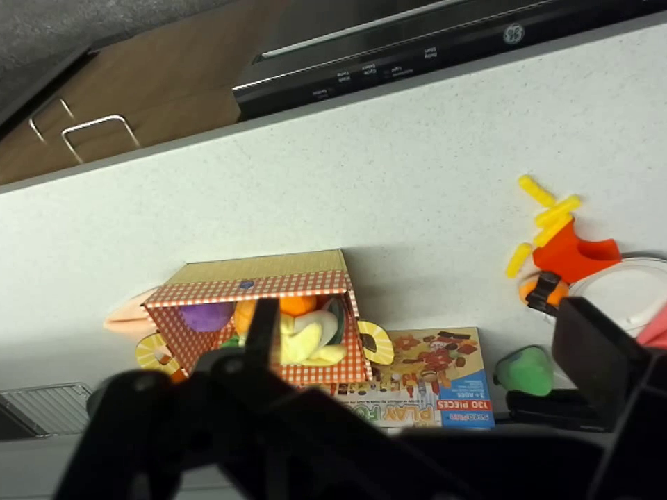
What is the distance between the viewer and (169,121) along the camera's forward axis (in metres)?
0.669

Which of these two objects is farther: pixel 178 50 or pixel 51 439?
pixel 51 439

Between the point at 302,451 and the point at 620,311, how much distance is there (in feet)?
2.310

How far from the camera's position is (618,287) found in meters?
0.651

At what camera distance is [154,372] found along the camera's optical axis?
11.1 cm

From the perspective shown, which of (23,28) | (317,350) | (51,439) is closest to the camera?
(317,350)

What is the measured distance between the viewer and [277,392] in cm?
10.3

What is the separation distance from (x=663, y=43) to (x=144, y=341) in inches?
26.85

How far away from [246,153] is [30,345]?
59.9 centimetres

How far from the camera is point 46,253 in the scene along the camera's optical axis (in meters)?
0.720

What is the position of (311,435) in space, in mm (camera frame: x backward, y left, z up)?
(-87, 4, -32)

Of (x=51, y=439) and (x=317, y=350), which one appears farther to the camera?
(x=51, y=439)

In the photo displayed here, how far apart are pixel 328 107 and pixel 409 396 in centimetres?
38.2

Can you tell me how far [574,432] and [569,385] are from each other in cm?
7.3

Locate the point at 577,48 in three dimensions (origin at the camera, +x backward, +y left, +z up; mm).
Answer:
(-489, -229, 190)

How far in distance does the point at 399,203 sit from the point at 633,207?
0.268 metres

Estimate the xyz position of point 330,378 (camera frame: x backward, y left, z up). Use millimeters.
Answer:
(-686, 5, -174)

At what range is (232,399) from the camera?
105 millimetres

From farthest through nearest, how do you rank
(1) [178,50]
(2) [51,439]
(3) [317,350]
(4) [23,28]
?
1. (4) [23,28]
2. (2) [51,439]
3. (1) [178,50]
4. (3) [317,350]

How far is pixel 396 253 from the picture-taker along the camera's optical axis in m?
0.672

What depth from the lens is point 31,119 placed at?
0.923 metres

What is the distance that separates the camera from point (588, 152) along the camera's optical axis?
562 mm

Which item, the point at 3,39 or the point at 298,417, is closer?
the point at 298,417
